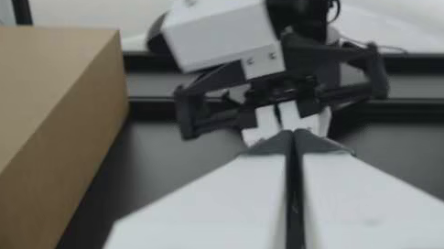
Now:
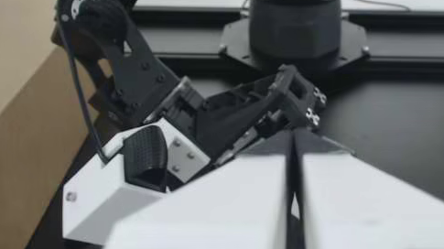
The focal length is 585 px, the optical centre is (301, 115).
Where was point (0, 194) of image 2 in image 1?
[9, 239]
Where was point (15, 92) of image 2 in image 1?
[25, 139]
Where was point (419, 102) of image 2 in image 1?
[418, 143]
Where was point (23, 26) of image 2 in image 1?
[32, 74]
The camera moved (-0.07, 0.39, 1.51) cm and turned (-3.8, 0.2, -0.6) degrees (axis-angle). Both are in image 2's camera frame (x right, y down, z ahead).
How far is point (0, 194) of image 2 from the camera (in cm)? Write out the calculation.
Match in image 1: (9, 239)
Lens distortion: small
Without the rotation = (9, 239) rotated by (3.8, -0.2, 0.6) degrees = (9, 196)
Disparity in x = 9 - 0 = 9 px, too small to triangulate
Depth: about 44.6 cm
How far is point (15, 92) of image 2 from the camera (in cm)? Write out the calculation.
Match in image 1: (25, 139)
Lens distortion: small
Without the rotation = (25, 139) rotated by (3.8, -0.2, 0.6) degrees = (23, 97)
Disparity in x = 23 - 15 = 8 px, too small to triangulate
Depth: about 46.5 cm
